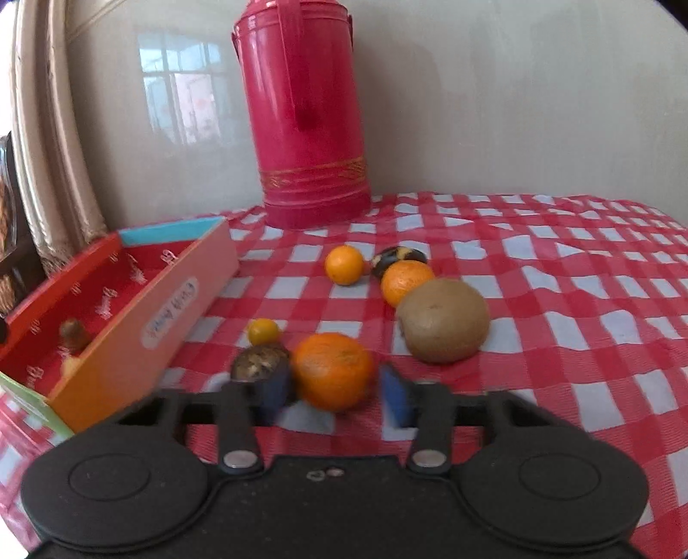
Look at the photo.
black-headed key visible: false
red-lined box (x, y): column 142, row 318
the point at column 361, row 373 distance from viewpoint: 15.0 cm
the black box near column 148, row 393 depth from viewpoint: not in this picture
the point at column 474, row 353 distance to camera: 18.5 cm
kiwi in frame: true
tiny yellow-orange fruit pixel: column 263, row 331
